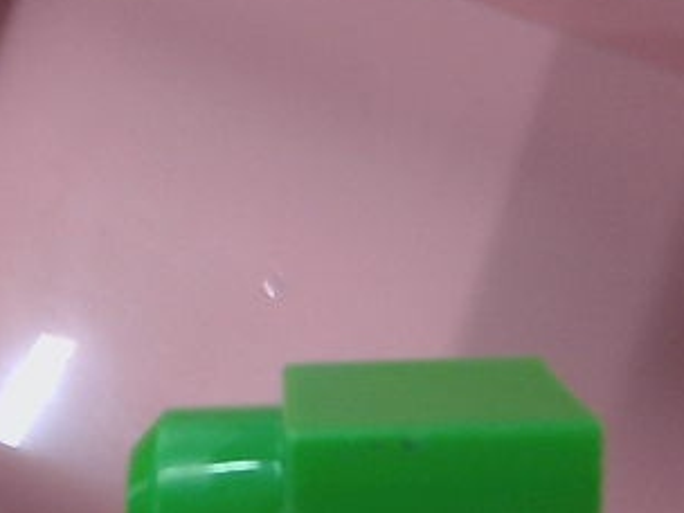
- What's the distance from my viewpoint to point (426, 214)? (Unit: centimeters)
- It's 34.9 cm away.
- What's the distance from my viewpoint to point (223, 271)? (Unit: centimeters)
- It's 35.3 cm away.
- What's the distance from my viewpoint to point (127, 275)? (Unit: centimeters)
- It's 35.6 cm away.
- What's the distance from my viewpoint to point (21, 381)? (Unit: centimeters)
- It's 35.6 cm away.
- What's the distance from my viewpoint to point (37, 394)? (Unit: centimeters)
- It's 35.5 cm away.
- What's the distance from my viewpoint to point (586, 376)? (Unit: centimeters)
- It's 34.1 cm away.
